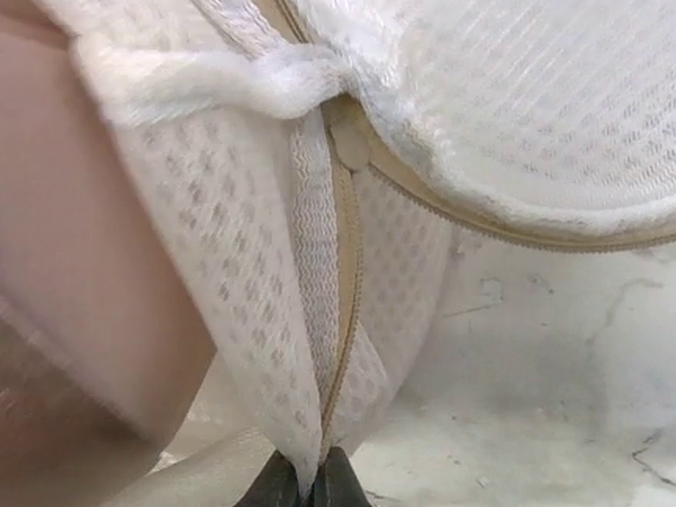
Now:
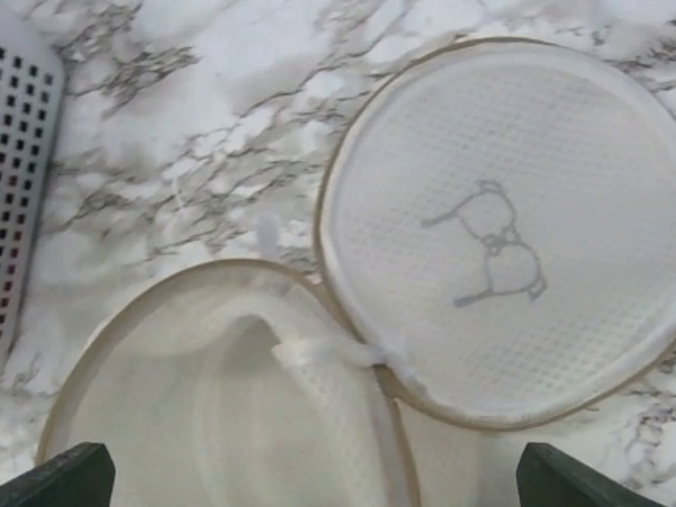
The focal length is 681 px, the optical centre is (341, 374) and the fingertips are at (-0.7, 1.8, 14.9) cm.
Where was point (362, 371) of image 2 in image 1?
[284, 128]
